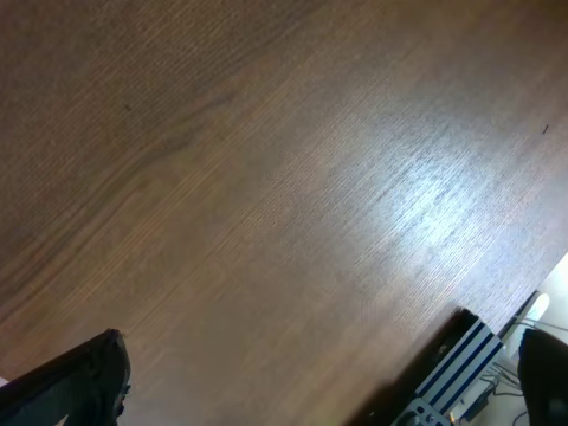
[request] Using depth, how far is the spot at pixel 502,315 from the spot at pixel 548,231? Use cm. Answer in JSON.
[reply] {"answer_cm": 11.1}
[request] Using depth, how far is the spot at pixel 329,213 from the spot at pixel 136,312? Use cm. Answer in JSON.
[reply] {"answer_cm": 18.1}
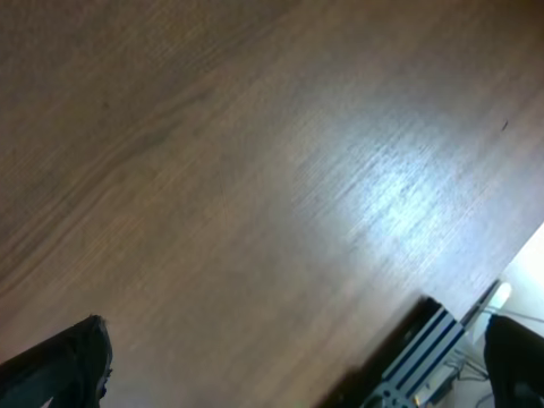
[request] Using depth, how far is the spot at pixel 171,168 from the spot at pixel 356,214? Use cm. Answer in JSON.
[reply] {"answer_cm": 18.3}
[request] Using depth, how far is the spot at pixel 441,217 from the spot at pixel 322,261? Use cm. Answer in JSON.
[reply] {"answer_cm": 14.8}
